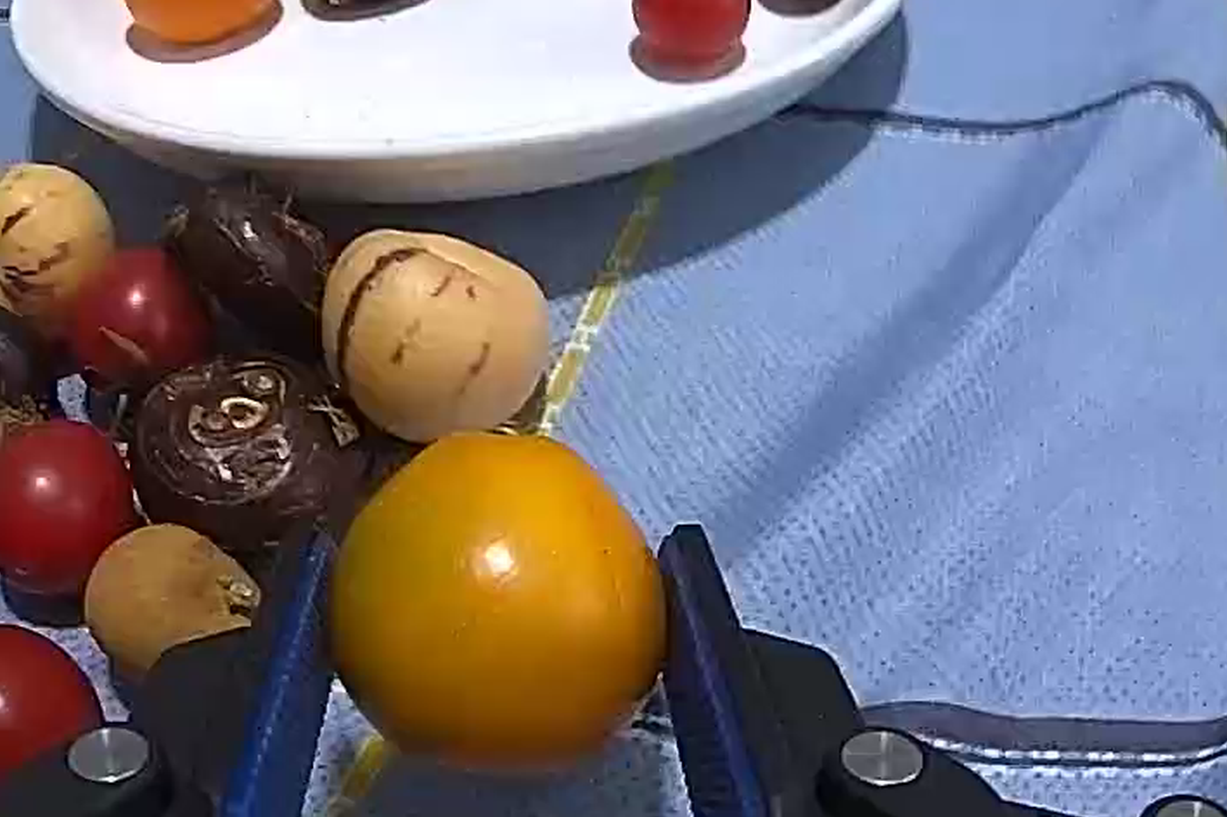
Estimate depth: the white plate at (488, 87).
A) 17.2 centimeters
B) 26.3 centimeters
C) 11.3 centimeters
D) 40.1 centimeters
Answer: B
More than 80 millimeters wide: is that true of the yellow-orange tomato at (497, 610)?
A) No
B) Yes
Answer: A
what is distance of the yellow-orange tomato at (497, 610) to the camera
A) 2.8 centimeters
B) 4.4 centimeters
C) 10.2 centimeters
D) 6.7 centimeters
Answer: C
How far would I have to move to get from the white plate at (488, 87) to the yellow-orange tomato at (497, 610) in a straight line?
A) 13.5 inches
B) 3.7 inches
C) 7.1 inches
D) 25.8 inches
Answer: C
